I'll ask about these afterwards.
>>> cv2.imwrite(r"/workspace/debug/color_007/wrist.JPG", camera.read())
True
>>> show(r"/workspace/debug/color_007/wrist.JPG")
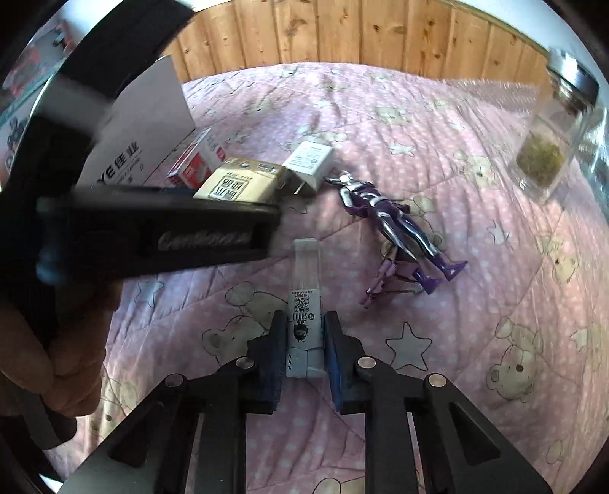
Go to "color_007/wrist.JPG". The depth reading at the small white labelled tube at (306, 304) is 12.2 centimetres.
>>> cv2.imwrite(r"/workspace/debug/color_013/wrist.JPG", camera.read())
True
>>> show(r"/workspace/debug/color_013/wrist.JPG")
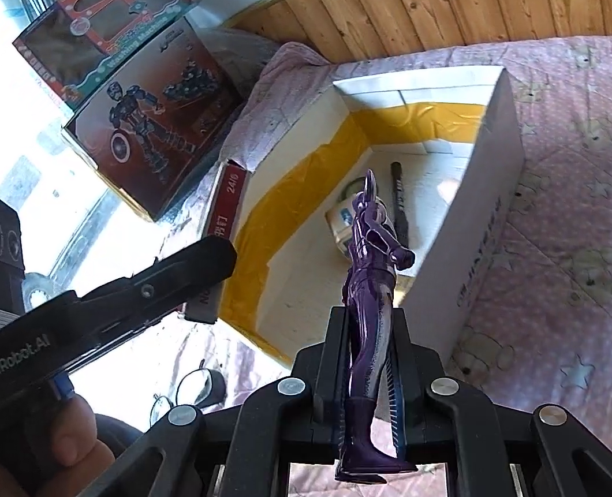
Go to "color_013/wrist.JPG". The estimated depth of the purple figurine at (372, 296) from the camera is 10.7 centimetres.
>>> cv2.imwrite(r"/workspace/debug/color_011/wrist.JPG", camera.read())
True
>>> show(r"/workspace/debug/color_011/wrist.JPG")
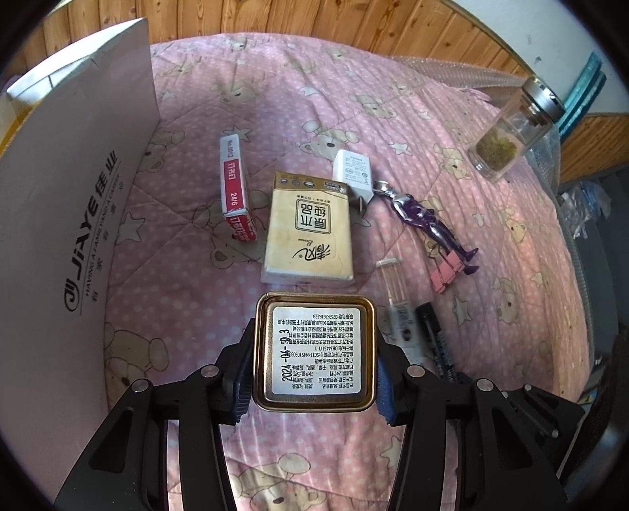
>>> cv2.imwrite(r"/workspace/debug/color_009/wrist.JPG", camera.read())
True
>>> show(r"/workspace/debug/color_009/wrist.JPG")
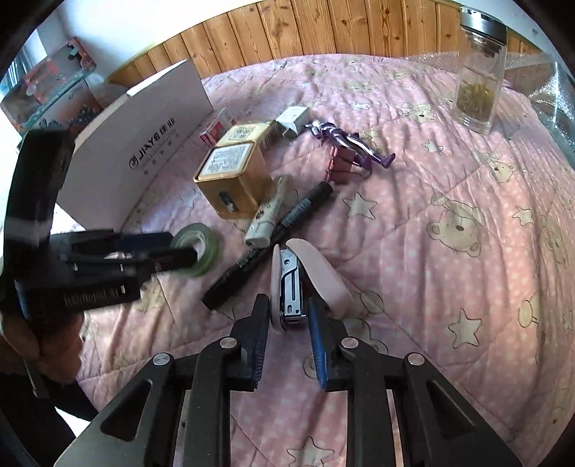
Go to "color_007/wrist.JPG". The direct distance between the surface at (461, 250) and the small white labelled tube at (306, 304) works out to 11.5 centimetres.
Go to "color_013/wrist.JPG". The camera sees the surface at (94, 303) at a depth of 9.9 centimetres.
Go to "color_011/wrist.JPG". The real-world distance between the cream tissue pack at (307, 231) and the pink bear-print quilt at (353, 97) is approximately 24.0 centimetres.
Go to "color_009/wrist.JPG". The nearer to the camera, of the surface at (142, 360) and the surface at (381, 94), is the surface at (142, 360).
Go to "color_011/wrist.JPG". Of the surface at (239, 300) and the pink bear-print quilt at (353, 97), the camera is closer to the surface at (239, 300).
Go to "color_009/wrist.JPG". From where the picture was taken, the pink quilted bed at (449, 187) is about 15.9 centimetres away.
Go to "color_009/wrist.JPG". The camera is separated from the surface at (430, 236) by 14.3 centimetres.
